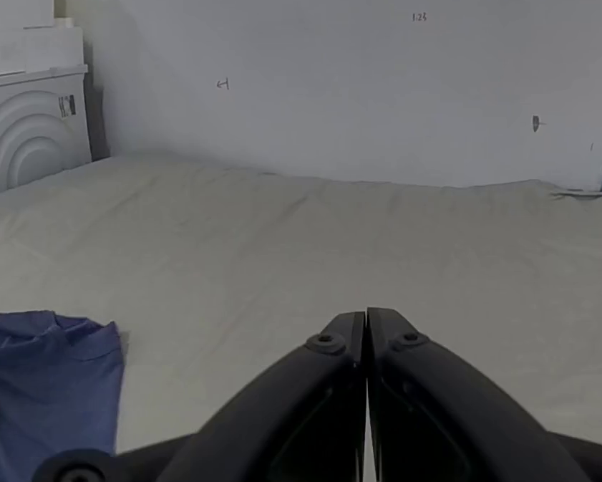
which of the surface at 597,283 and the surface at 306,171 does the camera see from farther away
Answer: the surface at 306,171
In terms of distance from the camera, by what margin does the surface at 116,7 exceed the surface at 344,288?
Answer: 27.6 inches
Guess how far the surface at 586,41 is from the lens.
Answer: 31.3 inches
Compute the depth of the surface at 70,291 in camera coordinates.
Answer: 24.9 inches
